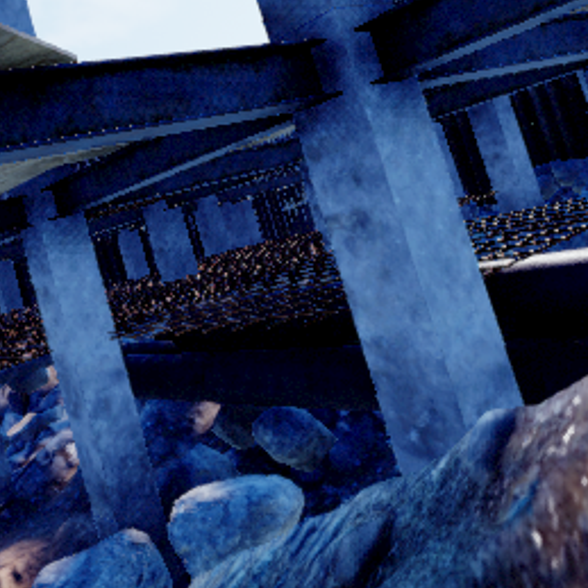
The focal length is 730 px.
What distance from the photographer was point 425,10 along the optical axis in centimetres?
429

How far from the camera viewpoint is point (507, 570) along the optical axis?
2.74 feet

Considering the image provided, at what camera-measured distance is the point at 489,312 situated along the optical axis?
16.5 ft

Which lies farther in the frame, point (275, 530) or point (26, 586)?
point (26, 586)

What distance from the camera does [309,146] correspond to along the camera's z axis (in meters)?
4.87

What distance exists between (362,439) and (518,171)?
300 inches

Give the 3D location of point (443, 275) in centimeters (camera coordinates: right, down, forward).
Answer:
(89, -16, 477)

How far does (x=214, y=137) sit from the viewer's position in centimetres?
594

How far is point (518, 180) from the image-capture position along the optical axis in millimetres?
14977

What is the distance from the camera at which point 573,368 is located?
648 cm

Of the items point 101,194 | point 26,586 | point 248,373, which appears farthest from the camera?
point 26,586

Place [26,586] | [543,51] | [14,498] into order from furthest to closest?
[14,498], [26,586], [543,51]

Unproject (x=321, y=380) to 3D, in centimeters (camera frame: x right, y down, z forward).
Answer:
(23, 87, 855)

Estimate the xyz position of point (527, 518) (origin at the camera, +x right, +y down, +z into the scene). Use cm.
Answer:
(22, 21, 84)

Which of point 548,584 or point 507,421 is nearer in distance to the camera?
point 548,584

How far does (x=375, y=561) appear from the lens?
1023 mm

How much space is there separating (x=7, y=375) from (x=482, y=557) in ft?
69.4

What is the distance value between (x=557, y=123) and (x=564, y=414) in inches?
899

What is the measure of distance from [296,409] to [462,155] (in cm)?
1645

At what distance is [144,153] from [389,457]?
15.5 ft

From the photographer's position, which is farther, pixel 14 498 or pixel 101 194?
pixel 14 498

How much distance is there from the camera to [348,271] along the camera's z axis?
4.98 metres

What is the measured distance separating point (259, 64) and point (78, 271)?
4.89m
